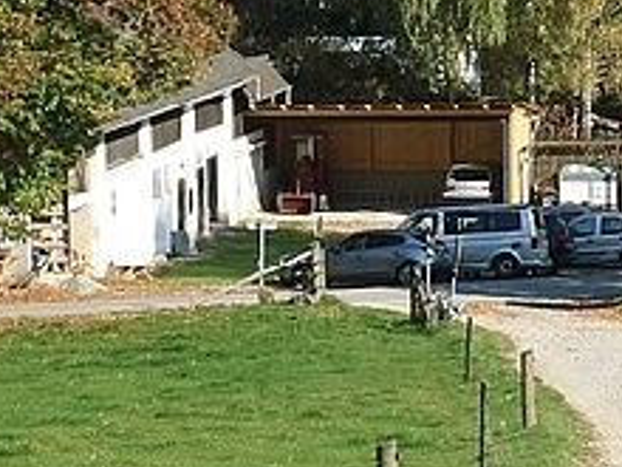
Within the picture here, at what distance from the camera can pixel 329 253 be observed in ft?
202

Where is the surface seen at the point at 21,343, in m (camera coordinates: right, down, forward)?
(-3.47, 1.33, 48.94)

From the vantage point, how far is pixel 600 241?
194 feet

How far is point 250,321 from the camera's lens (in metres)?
49.0

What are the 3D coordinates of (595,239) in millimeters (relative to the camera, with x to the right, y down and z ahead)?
(4235, 85, 59318)

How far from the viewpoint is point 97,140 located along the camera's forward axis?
54.0 metres

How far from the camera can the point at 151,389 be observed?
43187 millimetres

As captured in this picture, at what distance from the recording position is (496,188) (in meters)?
70.7

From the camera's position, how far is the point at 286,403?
40784 millimetres

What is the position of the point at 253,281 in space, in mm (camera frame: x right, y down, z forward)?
(-781, 668, 56175)

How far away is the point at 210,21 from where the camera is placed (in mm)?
53177

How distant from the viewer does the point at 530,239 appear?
192ft
